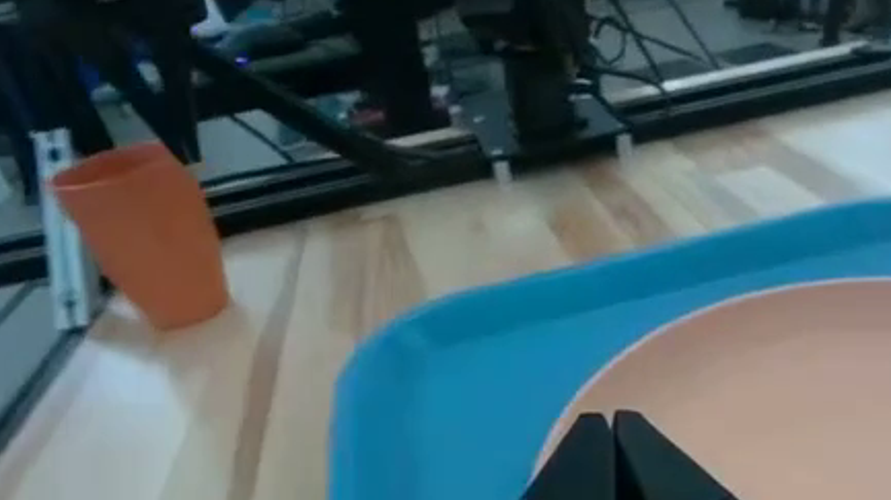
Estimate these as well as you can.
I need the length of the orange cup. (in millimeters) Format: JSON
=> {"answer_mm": 119}
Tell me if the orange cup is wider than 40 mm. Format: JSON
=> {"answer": true}
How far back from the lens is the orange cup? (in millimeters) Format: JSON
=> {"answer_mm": 381}
